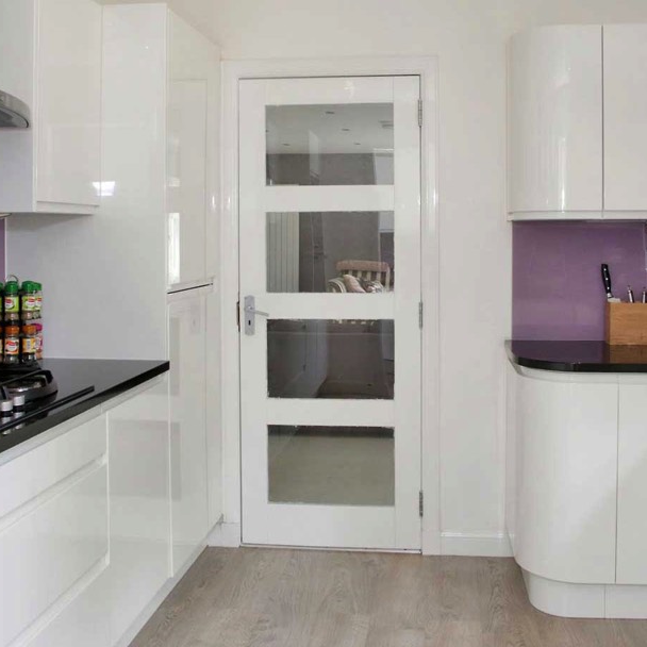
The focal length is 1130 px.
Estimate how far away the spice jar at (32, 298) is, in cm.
360.9
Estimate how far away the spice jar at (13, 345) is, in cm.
360.2
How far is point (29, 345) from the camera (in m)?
3.633
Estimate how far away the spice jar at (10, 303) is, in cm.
359.0
